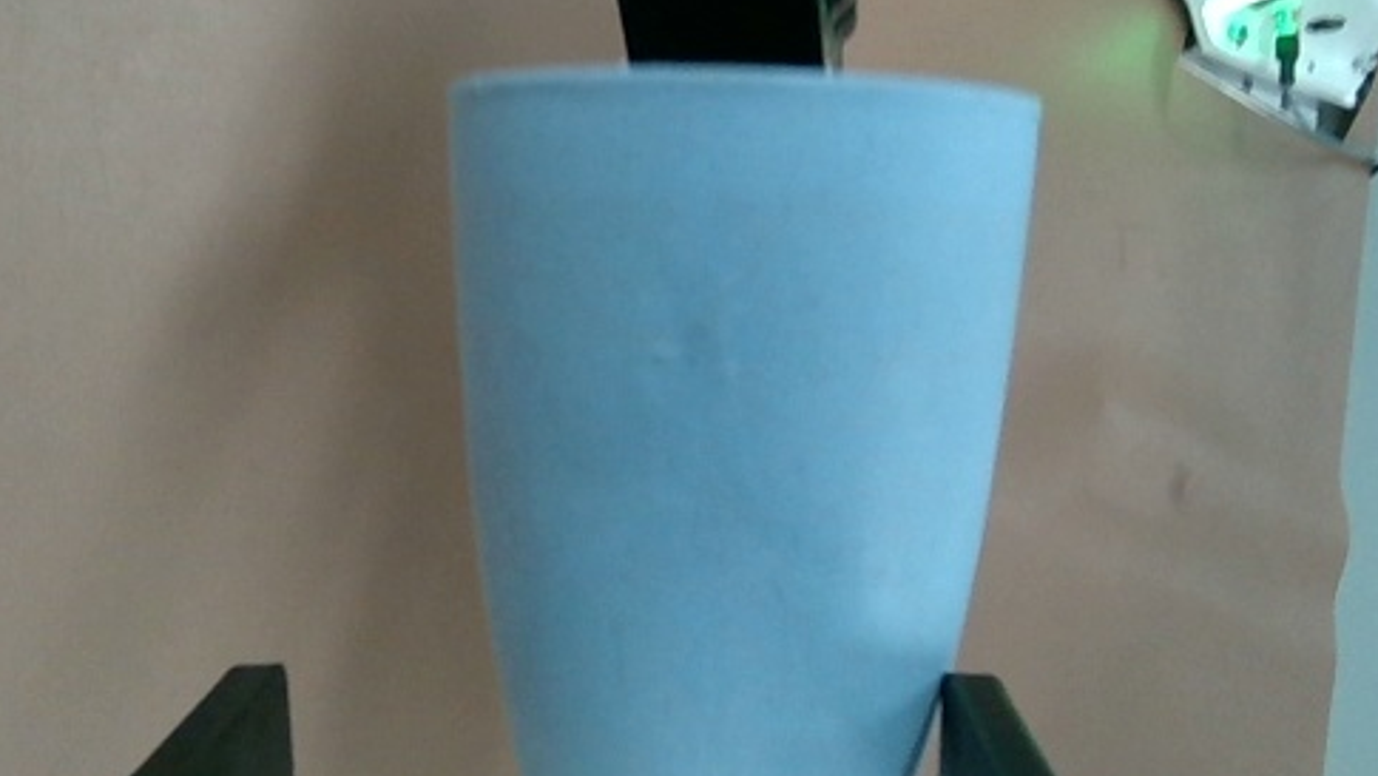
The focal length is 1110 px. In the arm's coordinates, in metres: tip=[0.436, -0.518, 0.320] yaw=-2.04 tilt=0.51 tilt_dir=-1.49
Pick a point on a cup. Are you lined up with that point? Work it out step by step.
Cup: pixel (740, 277)
Going straight down, the gripper lands at: (613, 735)
Offset right in the image ≈ -0.007 m (measured in the arm's xy plane; from this camera angle, the point appears right of the landing spot)
Offset up in the image ≈ 0.058 m
Image right, in the arm's axes = (cos(yaw), sin(yaw)) = (cos(-2.04), sin(-2.04)) = (-0.452, -0.892)
Image up, in the arm's axes = (-sin(yaw), cos(yaw)) = (0.892, -0.452)
Move = offset right × image right + offset up × image up = -0.007 × (-0.452, -0.892) + 0.058 × (0.892, -0.452) = (0.055, -0.020) m
Goal = tip + move = (0.436, -0.518) + (0.055, -0.020) = (0.491, -0.538) m
Length of the move = √(0.055² + (-0.020)²) = 0.059 m
Lined up (within 0.02 m)? 0.059 ≥ 0.02, so no
